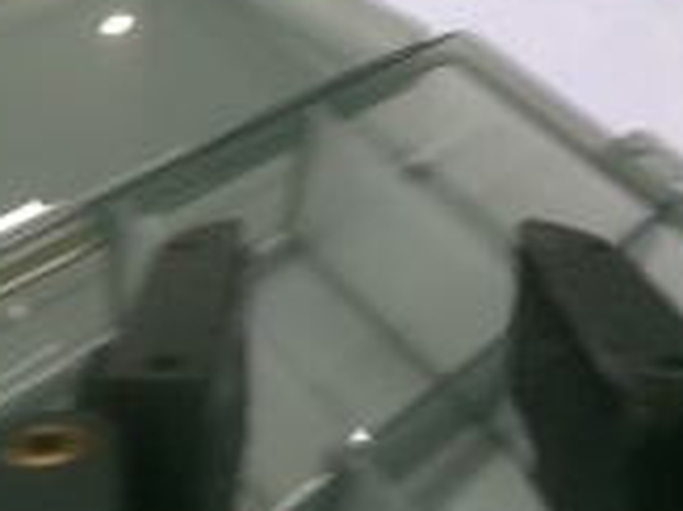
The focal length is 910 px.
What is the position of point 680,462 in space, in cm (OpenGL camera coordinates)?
(2.7, -1.7, -7.5)

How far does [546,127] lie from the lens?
0.207m

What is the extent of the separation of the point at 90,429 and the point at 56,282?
127 millimetres

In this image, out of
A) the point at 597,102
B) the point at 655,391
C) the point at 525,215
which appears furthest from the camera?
the point at 597,102

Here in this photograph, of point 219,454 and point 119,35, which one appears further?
point 119,35

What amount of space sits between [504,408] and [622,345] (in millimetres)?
113

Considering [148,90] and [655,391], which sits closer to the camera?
[655,391]

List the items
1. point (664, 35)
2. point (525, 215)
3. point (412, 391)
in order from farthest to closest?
point (664, 35) > point (525, 215) > point (412, 391)

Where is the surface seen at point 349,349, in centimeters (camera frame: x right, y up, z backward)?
(0.1, -2.1, -20.1)

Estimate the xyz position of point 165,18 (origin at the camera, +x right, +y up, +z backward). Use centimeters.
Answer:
(-5.1, 6.8, -25.9)

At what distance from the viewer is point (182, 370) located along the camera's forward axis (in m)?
0.078

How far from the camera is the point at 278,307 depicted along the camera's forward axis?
0.204 metres

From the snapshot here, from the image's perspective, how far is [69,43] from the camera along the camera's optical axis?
246 mm

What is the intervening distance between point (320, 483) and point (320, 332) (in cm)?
6.9

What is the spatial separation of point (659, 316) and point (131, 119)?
0.570 feet

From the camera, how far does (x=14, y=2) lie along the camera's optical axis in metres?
0.252

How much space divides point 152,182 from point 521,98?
9.0 centimetres

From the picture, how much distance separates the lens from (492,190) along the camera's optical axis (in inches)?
9.05

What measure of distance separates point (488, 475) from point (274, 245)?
0.234ft

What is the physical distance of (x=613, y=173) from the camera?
0.199 meters

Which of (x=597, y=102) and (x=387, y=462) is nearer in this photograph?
(x=387, y=462)

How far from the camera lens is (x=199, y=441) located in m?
0.077

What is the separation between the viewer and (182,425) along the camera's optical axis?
0.076 meters
